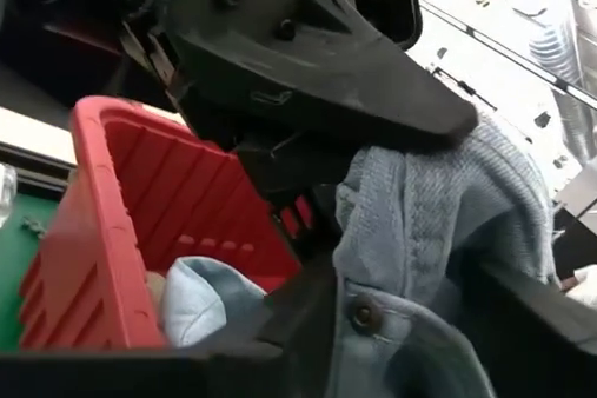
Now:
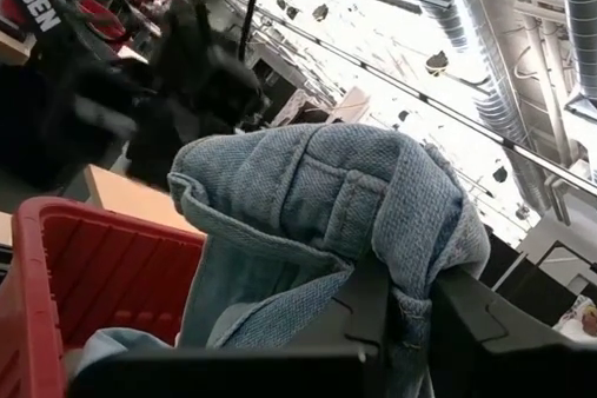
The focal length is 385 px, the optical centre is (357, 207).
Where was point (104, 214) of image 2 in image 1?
[167, 124]
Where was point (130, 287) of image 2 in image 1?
[194, 210]
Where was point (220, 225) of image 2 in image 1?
moved
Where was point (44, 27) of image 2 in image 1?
out of view
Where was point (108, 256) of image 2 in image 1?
[172, 173]
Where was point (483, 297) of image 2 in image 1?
on the gripper
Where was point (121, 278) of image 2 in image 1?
[186, 199]
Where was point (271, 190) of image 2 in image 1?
moved
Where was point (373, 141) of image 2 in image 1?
moved
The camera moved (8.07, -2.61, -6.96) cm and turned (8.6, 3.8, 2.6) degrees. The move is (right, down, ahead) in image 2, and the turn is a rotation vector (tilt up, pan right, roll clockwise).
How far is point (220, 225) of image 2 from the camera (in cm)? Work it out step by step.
Same point in image 1: it moved, so can't triangulate
Depth ≈ 11.5 cm
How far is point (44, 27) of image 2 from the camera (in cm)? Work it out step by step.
Same point in image 1: out of view, so can't triangulate
Depth ≈ 36.0 cm
